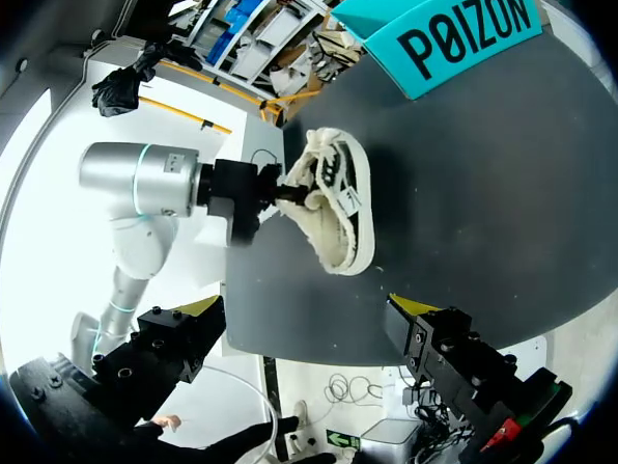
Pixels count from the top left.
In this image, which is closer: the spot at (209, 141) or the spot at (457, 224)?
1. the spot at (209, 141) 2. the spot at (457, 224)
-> 2
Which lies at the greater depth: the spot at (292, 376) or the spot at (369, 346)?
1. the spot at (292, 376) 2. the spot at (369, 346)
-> 1
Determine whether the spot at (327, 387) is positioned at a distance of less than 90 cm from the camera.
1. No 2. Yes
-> 1
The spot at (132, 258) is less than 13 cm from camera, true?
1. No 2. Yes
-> 1
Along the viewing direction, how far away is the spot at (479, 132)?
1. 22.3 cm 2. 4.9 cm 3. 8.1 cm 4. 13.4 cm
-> 1
